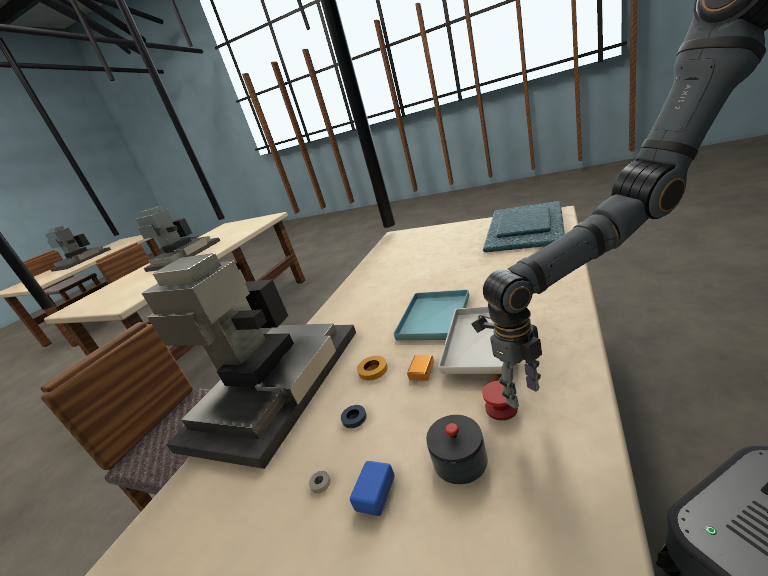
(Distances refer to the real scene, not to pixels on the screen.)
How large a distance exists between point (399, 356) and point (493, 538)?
56.2 cm

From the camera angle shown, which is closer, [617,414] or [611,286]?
[617,414]

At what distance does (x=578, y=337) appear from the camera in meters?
0.99

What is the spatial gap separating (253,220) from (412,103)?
284.9 centimetres

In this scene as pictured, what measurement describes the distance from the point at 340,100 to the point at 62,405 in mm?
5232

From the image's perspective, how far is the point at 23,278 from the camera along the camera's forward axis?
2.47 m

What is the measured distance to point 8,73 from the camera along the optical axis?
231.14 inches

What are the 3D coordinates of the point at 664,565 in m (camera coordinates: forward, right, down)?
(1.071, 0.793, 0.784)

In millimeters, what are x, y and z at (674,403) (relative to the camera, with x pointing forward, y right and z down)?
(1594, 1222, 486)

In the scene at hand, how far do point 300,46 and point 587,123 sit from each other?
156.71 inches

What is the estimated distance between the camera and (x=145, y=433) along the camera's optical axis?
155.2 centimetres

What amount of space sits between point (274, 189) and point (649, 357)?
20.649 feet

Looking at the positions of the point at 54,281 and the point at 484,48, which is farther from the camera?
the point at 484,48

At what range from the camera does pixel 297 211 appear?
21.620 feet

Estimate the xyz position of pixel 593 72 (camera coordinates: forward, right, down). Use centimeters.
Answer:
(447.3, 247.4, -254.5)

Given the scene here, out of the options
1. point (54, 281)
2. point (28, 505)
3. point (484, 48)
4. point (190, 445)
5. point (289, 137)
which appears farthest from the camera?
point (289, 137)

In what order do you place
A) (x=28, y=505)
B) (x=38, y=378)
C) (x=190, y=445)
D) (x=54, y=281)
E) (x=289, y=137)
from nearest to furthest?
(x=190, y=445) < (x=28, y=505) < (x=38, y=378) < (x=54, y=281) < (x=289, y=137)

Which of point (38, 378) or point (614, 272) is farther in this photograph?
point (38, 378)

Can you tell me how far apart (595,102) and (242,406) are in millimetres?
5324

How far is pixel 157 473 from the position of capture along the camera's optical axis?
134.9cm

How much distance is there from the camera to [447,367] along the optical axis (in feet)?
3.15

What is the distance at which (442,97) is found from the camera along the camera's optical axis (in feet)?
16.39

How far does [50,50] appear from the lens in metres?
6.39
